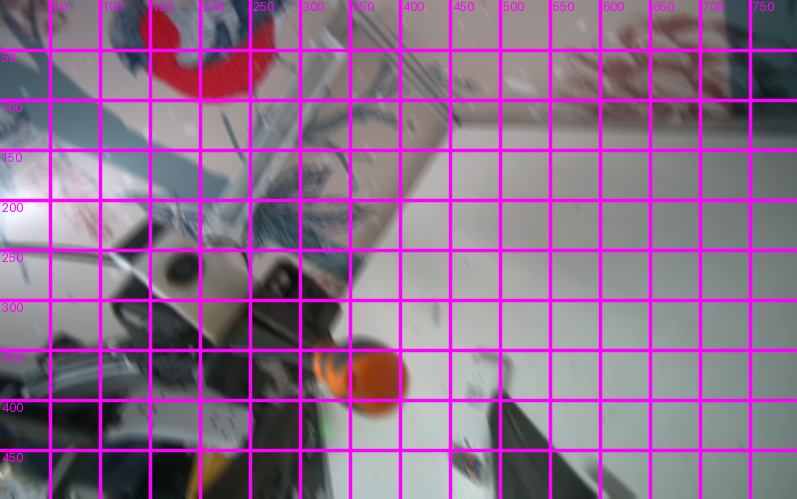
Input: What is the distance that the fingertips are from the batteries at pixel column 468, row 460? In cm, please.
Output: Around 31.3 cm, I'd say.
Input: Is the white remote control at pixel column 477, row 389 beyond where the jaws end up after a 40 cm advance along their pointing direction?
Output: no
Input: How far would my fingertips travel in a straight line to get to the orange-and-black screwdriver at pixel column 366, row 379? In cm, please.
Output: Estimated at 1.2 cm.
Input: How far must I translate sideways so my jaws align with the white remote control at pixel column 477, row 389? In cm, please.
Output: My estimate is 10.5 cm to the right.
